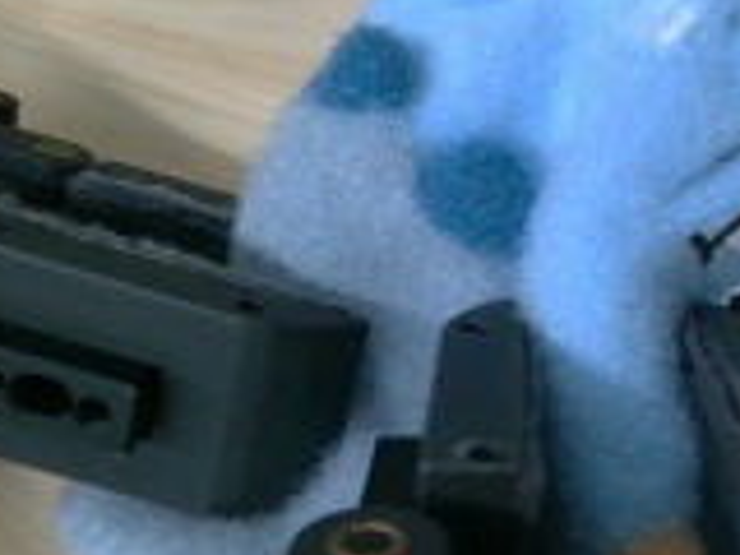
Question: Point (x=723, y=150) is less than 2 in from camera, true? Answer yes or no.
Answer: no

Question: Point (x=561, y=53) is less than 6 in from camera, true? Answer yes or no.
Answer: yes

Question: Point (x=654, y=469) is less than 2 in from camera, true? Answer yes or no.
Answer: no

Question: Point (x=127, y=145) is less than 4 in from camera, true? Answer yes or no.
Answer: no

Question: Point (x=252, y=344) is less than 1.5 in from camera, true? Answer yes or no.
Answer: no

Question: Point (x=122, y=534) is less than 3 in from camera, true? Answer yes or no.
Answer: no

